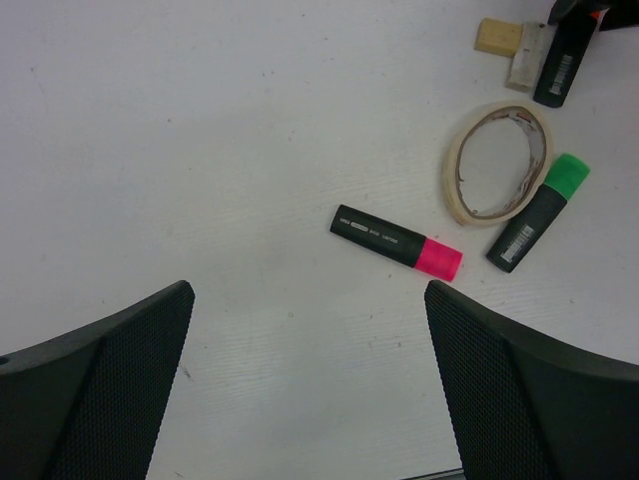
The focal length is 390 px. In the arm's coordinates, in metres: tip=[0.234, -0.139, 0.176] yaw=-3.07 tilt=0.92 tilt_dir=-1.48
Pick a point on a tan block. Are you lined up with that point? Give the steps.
Tan block: pixel (496, 36)
Where the gripper would land, going straight down: (317, 290)
Offset right in the picture ≈ 0.144 m
Offset up in the picture ≈ 0.206 m
Picture right, in the arm's axes = (cos(yaw), sin(yaw)) = (cos(-3.07), sin(-3.07)) = (-0.997, -0.072)
Picture up, in the arm's axes = (-sin(yaw), cos(yaw)) = (0.072, -0.997)
Move = offset right × picture right + offset up × picture up = 0.144 × (-0.997, -0.072) + 0.206 × (0.072, -0.997) = (-0.129, -0.216) m
Goal = tip + move = (0.234, -0.139) + (-0.129, -0.216) = (0.105, -0.355) m
Length of the move = √((-0.129)² + (-0.216)²) = 0.252 m
Lined up (within 0.02 m)? 0.252 ≥ 0.02, so no
